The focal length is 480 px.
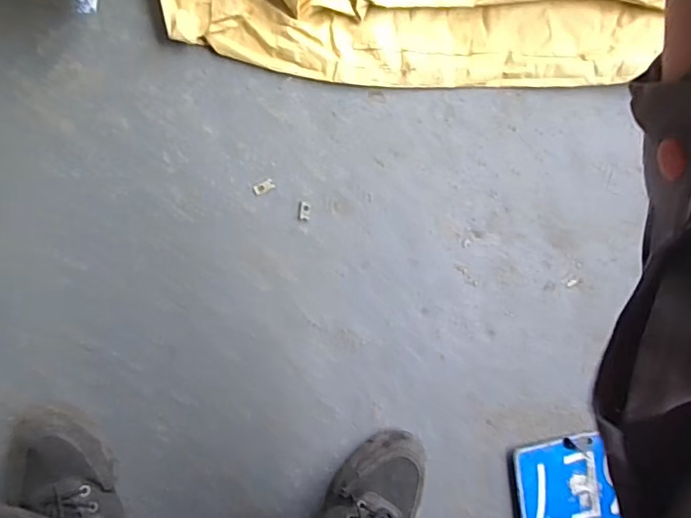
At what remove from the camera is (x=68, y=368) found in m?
0.532

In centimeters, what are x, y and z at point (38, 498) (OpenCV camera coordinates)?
(-31.5, 24.7, 48.7)

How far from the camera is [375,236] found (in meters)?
0.611

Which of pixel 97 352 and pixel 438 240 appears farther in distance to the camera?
pixel 438 240

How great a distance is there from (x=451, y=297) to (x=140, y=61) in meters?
0.475

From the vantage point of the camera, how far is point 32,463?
491 mm

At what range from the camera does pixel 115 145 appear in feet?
1.812

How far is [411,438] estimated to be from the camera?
1.928ft

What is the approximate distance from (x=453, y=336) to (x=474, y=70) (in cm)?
34.3

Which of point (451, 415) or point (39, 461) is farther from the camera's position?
point (451, 415)

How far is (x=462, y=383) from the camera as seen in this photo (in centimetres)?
63.3

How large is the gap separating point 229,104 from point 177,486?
45.2 cm

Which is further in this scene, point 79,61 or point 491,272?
point 491,272

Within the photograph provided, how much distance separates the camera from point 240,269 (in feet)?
1.876

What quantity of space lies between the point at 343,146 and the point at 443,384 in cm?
32.9

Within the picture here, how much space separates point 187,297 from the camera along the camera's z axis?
0.564 metres

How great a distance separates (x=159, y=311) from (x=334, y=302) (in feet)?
0.678

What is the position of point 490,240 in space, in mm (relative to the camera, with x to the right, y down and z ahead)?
(191, -24, 643)

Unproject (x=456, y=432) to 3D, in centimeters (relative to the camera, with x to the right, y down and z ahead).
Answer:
(14.4, 22.5, 63.2)

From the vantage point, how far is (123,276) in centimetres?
54.9

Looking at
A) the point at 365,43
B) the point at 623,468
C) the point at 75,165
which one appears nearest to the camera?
the point at 623,468

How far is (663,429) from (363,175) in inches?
18.15

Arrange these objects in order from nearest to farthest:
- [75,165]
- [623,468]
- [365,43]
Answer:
[623,468], [75,165], [365,43]
